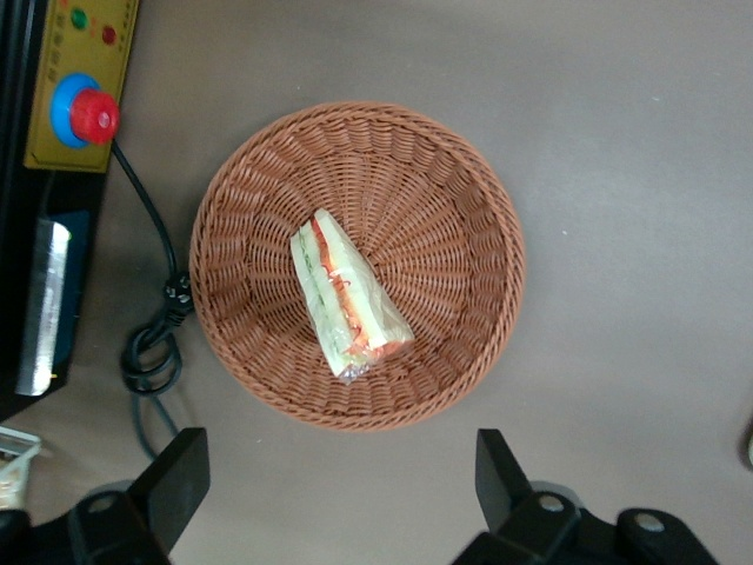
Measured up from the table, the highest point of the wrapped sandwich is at one hundred twenty-nine millimetres.
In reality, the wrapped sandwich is sixty-five millimetres wide.
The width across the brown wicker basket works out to two hundred ninety millimetres.
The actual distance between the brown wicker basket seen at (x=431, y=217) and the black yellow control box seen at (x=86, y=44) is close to three hundred eight millimetres.
